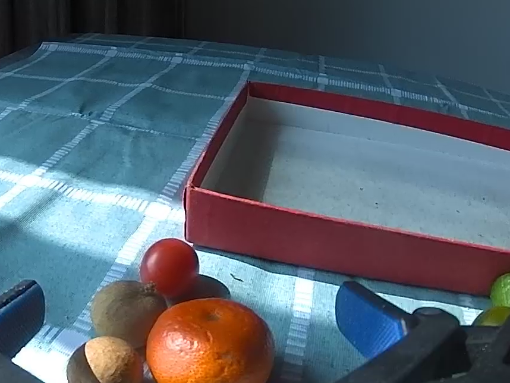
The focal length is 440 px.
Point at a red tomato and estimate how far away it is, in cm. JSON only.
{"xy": [170, 261], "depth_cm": 19.0}
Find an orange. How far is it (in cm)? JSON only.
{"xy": [210, 350], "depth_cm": 13.3}
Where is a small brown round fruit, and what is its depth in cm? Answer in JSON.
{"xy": [104, 369], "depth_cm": 13.4}
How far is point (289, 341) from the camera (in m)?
0.174
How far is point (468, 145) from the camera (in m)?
0.329
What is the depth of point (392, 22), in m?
1.040
